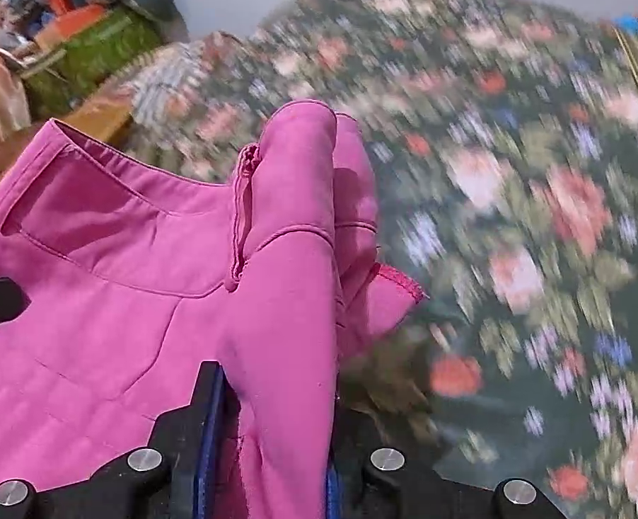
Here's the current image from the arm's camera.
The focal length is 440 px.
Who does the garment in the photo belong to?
The photo doesn't show who owns it.
Assess if the dark floral cover @ (554, 226) is at a larger distance from the camera than the pants @ (102, 311).
yep
Okay, pixel (77, 229) versus pixel (631, 226): which one's closer to the camera?
pixel (77, 229)
If I'm looking through this camera, how far away is pixel (71, 37)? Roughly is fine.
1217 mm
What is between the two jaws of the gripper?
Part of the pink garment.
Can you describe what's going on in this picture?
A black gripper is at a piece of pink clothing with visible seams, above a dark green surface covered in a flower pattern, with some clutter in the top left corner.
Guess how far pixel (554, 10) is from the lens. Roughly is fine.
415 mm
